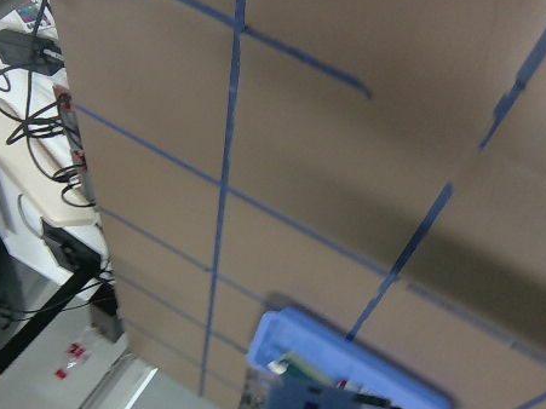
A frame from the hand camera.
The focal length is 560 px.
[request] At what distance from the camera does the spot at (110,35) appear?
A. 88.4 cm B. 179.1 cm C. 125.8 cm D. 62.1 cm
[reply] D
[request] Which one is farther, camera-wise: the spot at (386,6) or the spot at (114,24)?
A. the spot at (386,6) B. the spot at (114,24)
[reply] B
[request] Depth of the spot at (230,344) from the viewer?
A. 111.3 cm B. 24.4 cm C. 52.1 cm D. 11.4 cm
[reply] A
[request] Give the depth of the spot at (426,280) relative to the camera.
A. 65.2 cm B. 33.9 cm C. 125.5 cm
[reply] A
